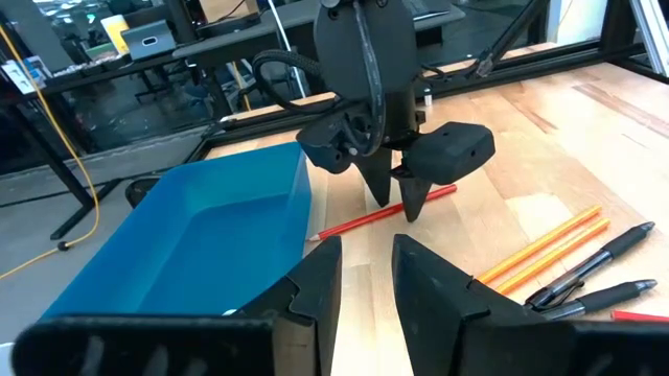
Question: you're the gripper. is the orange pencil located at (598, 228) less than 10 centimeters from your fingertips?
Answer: no

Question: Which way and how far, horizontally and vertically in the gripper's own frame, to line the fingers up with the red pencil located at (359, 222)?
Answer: In gripper coordinates, pointing the fingers straight at the red pencil located at (359, 222) calls for a shift of 1.2 centimeters right and 9.8 centimeters down.

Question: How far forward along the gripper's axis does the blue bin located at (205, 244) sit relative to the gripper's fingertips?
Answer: Something like 25.2 centimeters.

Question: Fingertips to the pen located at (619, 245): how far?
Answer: Estimated at 25.2 centimeters.

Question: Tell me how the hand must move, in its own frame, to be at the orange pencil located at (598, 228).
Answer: Go 20.5 centimeters right, 6.8 centimeters down and 15.4 centimeters forward.

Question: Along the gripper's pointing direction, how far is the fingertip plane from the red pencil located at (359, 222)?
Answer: Estimated 22.9 centimeters.

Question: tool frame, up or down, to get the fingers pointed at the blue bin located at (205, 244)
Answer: To aim directly at the blue bin located at (205, 244), the end effector must shift, in its own frame, down.

